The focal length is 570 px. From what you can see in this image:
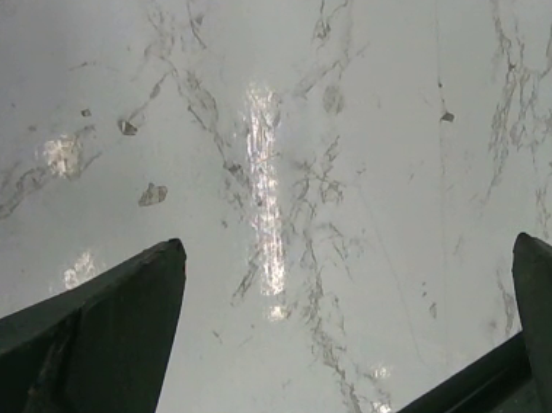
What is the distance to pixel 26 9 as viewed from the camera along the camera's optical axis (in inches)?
6.95

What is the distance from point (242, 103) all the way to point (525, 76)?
22.2 centimetres

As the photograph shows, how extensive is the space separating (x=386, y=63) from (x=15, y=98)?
165 mm

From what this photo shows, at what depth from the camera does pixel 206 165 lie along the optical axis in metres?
0.219

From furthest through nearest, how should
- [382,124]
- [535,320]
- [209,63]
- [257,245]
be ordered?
1. [382,124]
2. [257,245]
3. [209,63]
4. [535,320]

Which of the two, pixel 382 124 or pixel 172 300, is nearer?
pixel 172 300

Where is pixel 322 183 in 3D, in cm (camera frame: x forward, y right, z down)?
(25.5, 2.1, -1.0)

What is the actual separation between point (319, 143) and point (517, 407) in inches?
10.38

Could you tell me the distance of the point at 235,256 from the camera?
0.231 meters

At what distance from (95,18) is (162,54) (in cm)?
2.5

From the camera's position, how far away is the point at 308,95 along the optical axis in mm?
245

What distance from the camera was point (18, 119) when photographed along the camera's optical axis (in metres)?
0.179

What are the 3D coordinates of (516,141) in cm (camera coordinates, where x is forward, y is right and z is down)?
(35.5, 15.7, -4.2)

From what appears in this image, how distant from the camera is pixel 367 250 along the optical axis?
0.278m

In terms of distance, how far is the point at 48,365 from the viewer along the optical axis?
0.090 m

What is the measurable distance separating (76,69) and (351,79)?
4.80 inches

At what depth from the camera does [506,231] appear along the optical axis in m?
0.358

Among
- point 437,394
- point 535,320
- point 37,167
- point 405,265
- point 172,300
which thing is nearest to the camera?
point 535,320

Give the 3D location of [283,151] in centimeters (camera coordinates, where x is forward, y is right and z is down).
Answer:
(24.0, 0.3, -2.3)

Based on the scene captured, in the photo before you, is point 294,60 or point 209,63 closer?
point 209,63

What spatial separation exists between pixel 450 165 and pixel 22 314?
0.256m

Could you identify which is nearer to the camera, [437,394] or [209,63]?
[209,63]

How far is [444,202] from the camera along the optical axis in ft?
1.027
